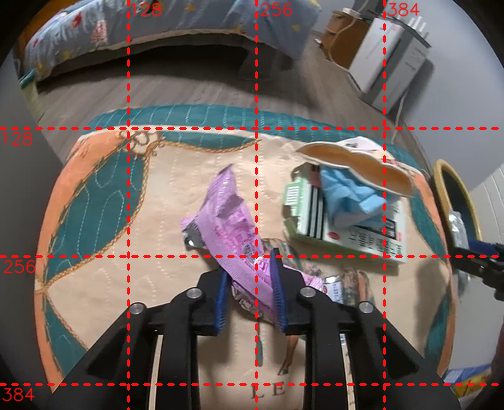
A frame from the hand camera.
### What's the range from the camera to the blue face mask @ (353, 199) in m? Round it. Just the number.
0.12

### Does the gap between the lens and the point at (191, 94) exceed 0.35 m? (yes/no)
Yes

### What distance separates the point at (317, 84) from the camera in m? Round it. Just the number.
0.81

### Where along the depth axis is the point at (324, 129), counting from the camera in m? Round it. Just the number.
0.20

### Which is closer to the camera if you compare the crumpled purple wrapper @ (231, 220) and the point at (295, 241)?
crumpled purple wrapper @ (231, 220)

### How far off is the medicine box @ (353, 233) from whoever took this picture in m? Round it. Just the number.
0.14

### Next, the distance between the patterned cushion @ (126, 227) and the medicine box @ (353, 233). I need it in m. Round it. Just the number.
0.18

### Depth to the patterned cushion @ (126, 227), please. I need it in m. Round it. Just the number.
0.13

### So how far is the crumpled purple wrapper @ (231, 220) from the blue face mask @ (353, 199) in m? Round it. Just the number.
0.08

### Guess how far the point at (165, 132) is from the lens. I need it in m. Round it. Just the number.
0.16

